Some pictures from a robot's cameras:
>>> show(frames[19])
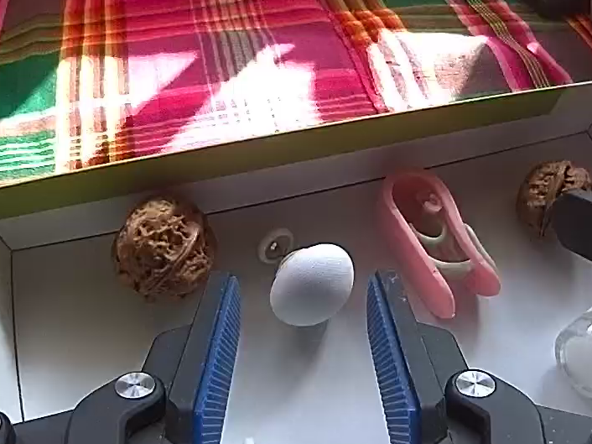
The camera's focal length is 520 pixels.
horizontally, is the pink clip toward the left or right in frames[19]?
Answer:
Right
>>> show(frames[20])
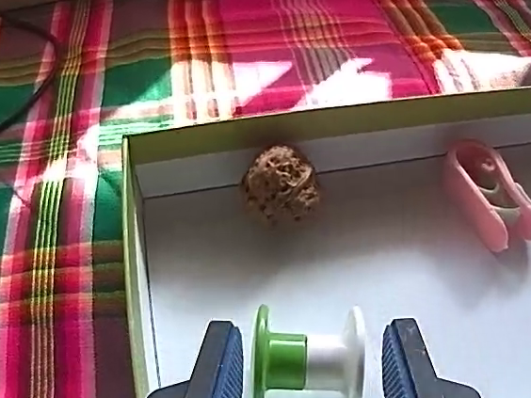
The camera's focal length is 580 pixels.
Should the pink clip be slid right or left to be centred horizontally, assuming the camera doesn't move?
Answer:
Left
